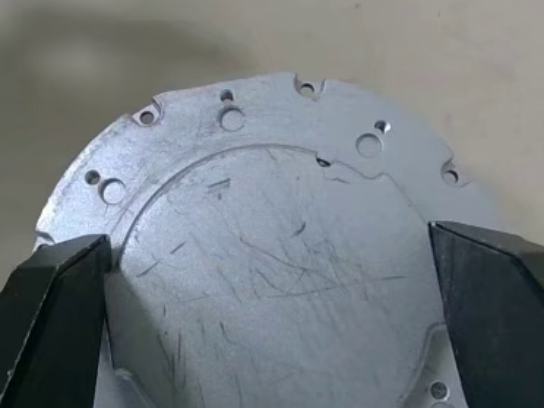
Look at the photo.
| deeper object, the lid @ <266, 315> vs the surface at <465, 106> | the surface at <465, 106> |
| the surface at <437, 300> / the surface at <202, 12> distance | 11.3 cm |
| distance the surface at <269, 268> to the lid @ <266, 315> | 0.8 cm |
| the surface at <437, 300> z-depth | 10.0 cm |
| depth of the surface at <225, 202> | 10.1 cm |
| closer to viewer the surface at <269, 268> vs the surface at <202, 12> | the surface at <269, 268> |
